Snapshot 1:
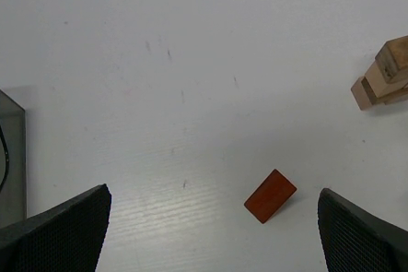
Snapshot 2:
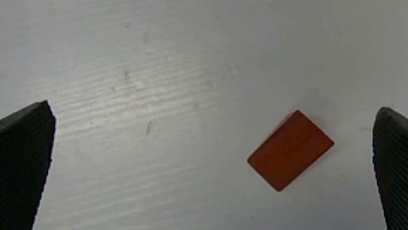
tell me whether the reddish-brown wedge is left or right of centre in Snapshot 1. Right
